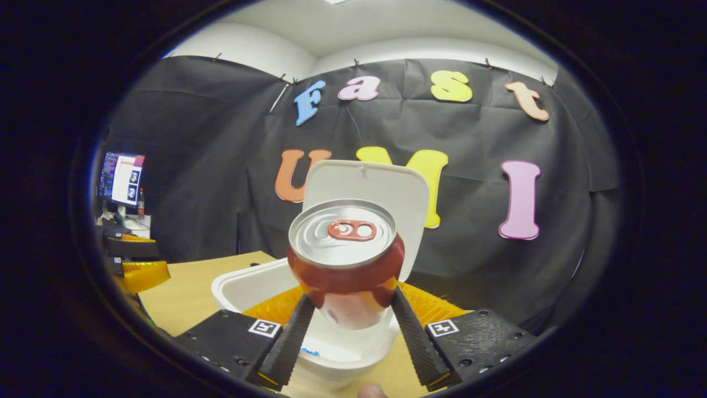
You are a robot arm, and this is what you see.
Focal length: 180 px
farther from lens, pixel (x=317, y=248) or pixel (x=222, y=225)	pixel (x=222, y=225)
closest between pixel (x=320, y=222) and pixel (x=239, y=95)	pixel (x=320, y=222)
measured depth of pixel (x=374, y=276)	0.08 metres
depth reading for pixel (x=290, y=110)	0.91 metres
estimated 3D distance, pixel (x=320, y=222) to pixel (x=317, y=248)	0.02 metres
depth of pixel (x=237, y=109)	0.80 metres
